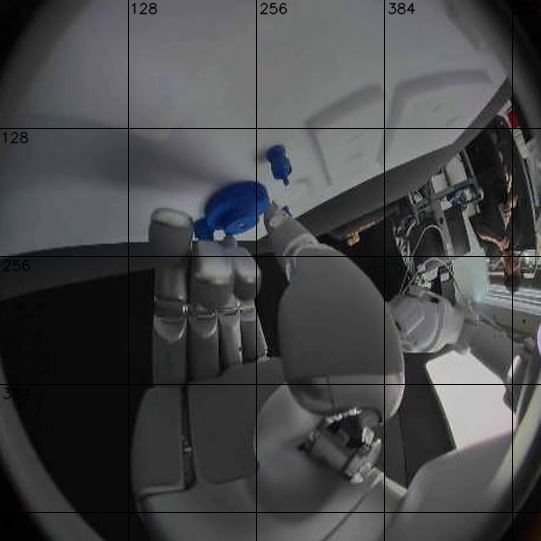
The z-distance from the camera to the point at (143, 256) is 16.9 centimetres.
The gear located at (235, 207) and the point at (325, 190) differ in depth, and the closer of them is the gear located at (235, 207).
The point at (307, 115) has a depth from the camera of 7.5 centimetres.
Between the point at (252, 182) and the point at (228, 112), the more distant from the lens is the point at (252, 182).
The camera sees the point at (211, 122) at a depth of 6.1 centimetres.
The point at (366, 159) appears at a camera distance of 13.2 centimetres.
